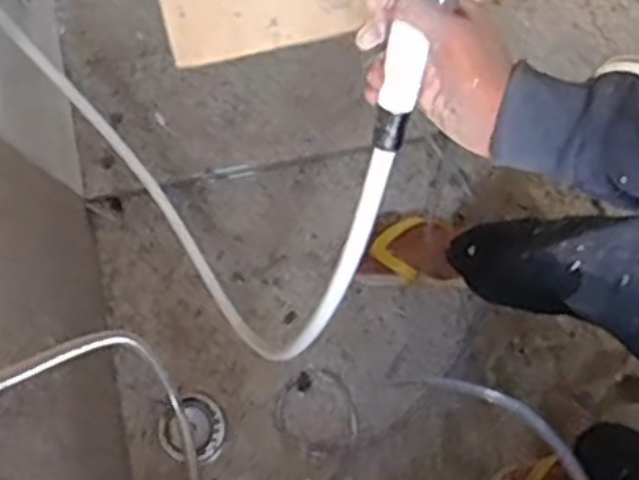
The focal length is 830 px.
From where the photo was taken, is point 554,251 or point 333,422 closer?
point 554,251

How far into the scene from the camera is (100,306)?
1.194 metres

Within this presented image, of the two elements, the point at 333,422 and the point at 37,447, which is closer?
the point at 37,447

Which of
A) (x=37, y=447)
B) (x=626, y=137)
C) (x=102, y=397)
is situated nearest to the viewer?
(x=626, y=137)

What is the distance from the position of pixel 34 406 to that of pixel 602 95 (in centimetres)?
61.5

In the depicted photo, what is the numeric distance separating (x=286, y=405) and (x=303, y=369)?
0.190 feet

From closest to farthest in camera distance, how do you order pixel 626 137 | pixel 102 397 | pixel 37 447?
pixel 626 137
pixel 37 447
pixel 102 397

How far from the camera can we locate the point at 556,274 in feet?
2.656

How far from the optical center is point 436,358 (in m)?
1.250

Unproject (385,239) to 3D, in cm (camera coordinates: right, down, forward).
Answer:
(9.4, -0.2, 119.7)

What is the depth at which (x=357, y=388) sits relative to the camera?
123.6 cm

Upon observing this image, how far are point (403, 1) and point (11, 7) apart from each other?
0.823 meters

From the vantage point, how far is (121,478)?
115.3 centimetres

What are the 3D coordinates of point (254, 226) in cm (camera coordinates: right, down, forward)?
(-9.7, -2.1, 124.6)

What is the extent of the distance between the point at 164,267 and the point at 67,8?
425mm

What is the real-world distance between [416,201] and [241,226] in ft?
0.864

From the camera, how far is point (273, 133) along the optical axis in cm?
124.7

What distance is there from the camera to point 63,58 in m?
1.266

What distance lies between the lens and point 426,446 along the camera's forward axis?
1232 mm

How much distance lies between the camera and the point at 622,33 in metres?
1.275

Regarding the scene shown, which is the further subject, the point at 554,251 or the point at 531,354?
the point at 531,354

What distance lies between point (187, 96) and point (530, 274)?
1.978 ft

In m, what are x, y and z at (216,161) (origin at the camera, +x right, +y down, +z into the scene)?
(-0.154, -0.118, 1.238)
